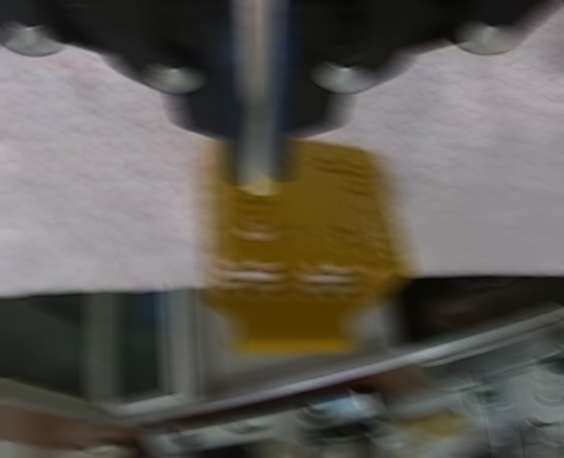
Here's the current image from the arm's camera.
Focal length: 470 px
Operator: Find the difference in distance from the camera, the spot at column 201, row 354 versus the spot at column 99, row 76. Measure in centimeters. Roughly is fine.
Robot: About 104 centimeters.
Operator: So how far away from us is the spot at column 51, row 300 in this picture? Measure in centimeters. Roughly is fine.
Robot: About 134 centimeters.
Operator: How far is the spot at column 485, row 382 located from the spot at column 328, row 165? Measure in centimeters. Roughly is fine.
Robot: About 126 centimeters.
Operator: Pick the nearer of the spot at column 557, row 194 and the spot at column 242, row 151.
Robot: The spot at column 242, row 151.
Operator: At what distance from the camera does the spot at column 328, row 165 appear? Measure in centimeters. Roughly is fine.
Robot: About 41 centimeters.
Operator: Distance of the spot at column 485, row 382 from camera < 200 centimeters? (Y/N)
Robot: Y.
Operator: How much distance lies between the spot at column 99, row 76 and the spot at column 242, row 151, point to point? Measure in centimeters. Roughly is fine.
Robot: About 27 centimeters.
